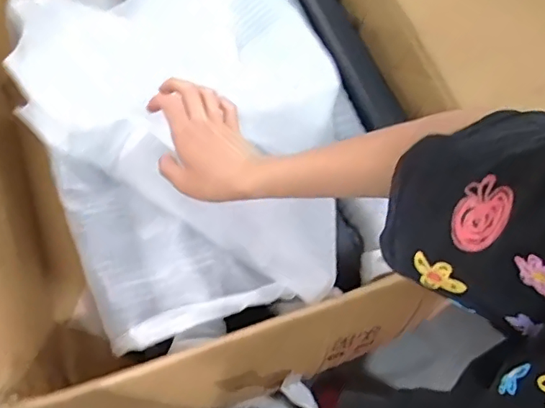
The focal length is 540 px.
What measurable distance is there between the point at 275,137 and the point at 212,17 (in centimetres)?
21.3

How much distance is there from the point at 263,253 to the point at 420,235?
0.327 meters

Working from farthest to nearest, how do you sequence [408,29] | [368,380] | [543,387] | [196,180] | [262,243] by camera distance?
[368,380]
[408,29]
[262,243]
[196,180]
[543,387]

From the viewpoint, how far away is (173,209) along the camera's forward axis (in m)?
0.627

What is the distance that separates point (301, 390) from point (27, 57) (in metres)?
0.557

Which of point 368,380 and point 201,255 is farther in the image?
point 368,380

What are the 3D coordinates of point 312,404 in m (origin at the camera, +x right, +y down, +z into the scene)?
(0.055, 0.274, 0.756)

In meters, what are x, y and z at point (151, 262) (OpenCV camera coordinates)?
(-0.138, 0.066, 0.614)

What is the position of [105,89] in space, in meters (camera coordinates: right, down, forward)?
(-0.207, -0.142, 0.656)

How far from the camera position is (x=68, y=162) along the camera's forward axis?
2.037 feet

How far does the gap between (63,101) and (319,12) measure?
362 mm

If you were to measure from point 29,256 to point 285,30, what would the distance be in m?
0.463

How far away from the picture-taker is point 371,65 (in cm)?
72.1

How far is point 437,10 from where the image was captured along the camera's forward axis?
0.661 metres

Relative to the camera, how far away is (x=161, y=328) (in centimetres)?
59.0

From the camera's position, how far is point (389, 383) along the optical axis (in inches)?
40.39

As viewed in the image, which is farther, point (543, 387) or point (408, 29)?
point (408, 29)

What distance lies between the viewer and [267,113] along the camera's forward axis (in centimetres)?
63.2

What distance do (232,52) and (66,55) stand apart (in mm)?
205

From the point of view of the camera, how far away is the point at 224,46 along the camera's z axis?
0.691 metres

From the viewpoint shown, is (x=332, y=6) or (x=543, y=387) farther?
(x=332, y=6)

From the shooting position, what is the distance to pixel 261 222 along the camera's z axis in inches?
23.61

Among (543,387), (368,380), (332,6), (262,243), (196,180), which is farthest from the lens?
(368,380)
